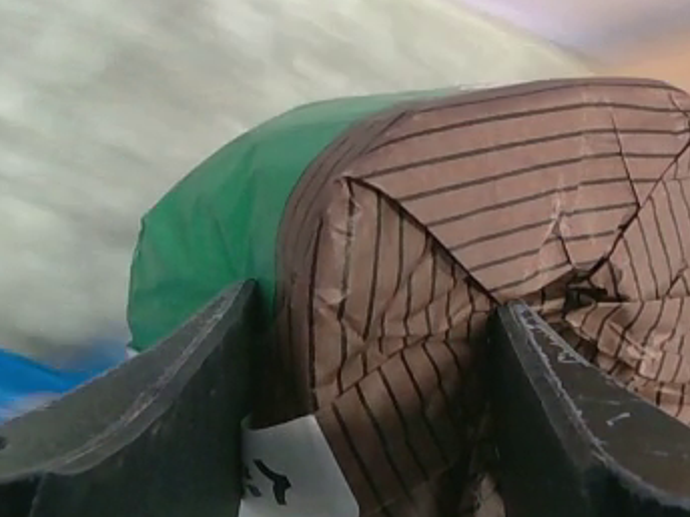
From this vantage point, how far off is the green canister at <514, 289>?
Approx. 5.2 in
From this vantage point, how far off is pixel <215, 19>?
Approx. 18.4 in
From this vantage point, how far off is pixel <37, 417>?
Approx. 3.5 in
From this vantage point, how far off is pixel <45, 471>?
Approx. 2.5 in
From this vantage point, how far off is pixel <89, 201>?
Approx. 16.2 in
